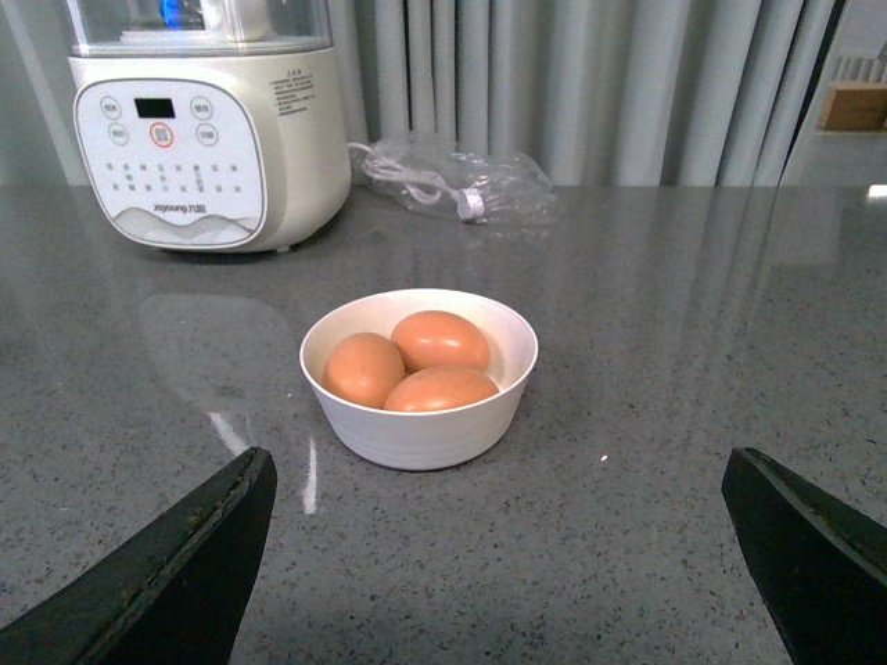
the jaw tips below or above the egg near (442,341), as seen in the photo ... below
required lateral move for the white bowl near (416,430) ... left
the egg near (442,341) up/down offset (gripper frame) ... down by 7.7 cm
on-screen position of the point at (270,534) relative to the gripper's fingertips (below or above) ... below
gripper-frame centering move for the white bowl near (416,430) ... left by 2.0 cm / down by 8.0 cm
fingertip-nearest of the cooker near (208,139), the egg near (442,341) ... the egg
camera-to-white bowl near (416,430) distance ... 23.3 cm
